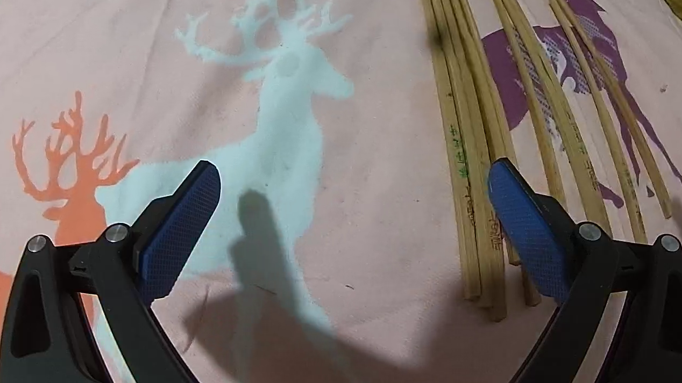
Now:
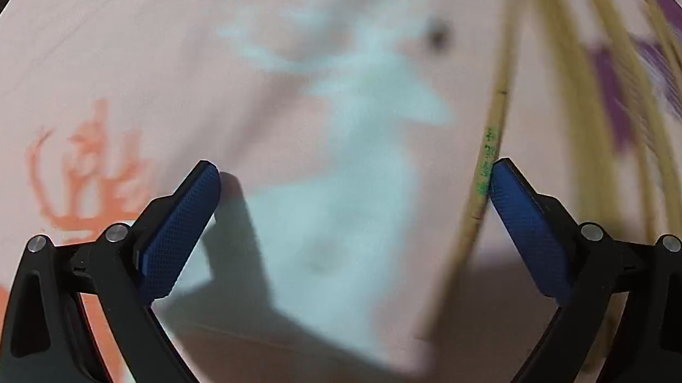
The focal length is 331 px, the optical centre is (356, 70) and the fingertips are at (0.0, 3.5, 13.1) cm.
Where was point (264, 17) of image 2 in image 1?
[211, 24]
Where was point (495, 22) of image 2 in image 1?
[404, 23]
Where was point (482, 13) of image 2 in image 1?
[392, 16]
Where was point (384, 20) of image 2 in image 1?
[309, 24]
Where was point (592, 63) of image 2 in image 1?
[491, 50]
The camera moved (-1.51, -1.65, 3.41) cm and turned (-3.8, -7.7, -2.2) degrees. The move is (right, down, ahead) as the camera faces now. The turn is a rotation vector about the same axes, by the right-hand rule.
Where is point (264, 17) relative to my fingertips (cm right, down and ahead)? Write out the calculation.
Same point in image 1: (211, 24)
Lens distortion: too large to triangulate
Estimated depth ≈ 15.0 cm
Right of the camera ≈ -4.3 cm
Down from the camera ≈ -2.5 cm
Offset = (right, down, depth) − fingertips = (-4.3, -2.5, 15.0) − (0.0, 3.5, 13.1) = (-4.3, -6.0, 1.9) cm
Between the fingers? no
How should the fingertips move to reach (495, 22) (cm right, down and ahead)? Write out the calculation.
Same point in image 1: (404, 23)
Lens distortion: too large to triangulate
Estimated depth ≈ 15.0 cm
Right of the camera ≈ 6.8 cm
Down from the camera ≈ -2.3 cm
Offset = (right, down, depth) − fingertips = (6.8, -2.3, 15.0) − (0.0, 3.5, 13.1) = (6.8, -5.8, 1.9) cm
Between the fingers? no
